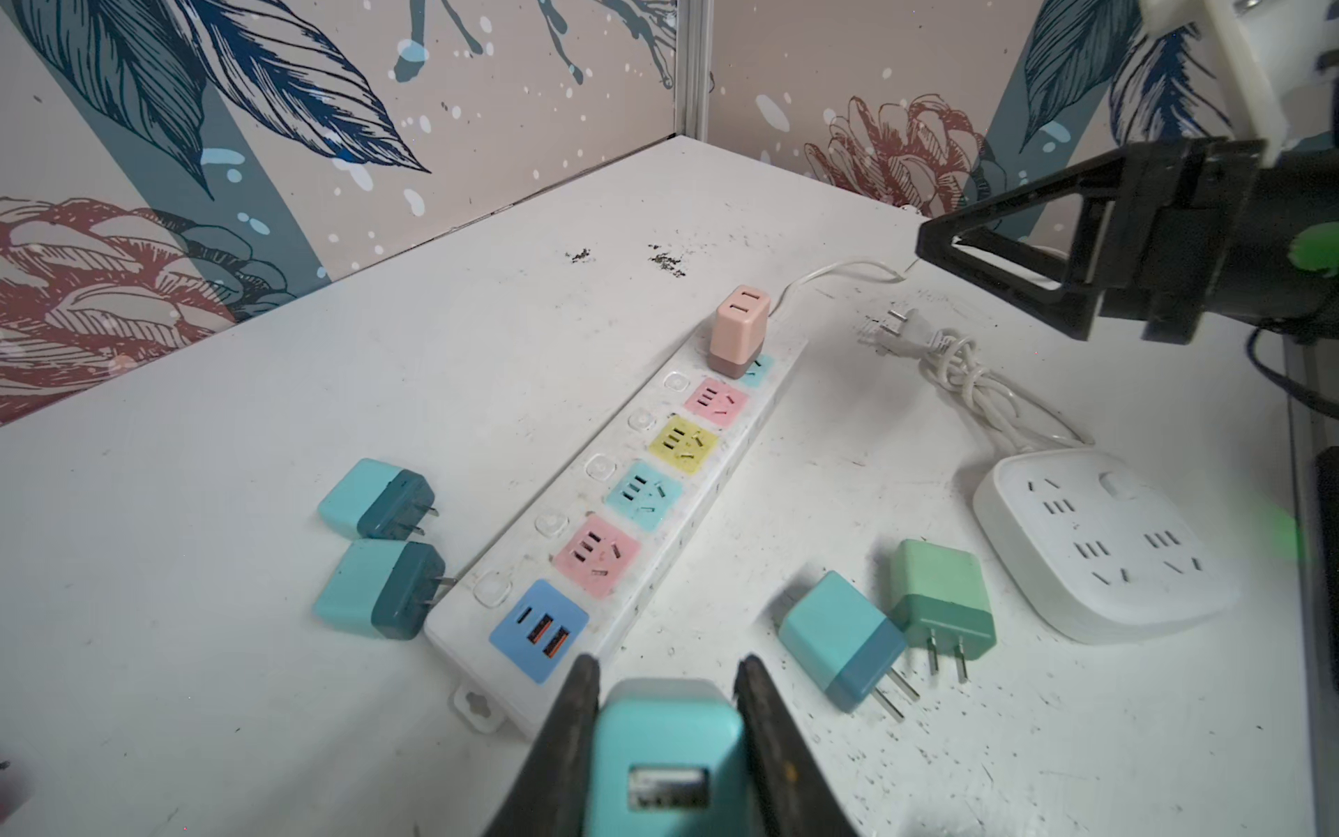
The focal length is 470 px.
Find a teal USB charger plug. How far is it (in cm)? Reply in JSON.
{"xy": [844, 640], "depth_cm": 22.2}
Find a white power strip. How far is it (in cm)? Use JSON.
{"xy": [1109, 562], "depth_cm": 24.4}
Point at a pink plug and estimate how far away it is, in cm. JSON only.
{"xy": [741, 315], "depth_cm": 30.2}
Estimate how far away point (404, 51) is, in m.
0.463
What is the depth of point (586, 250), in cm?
50.3
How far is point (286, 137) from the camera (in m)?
0.424
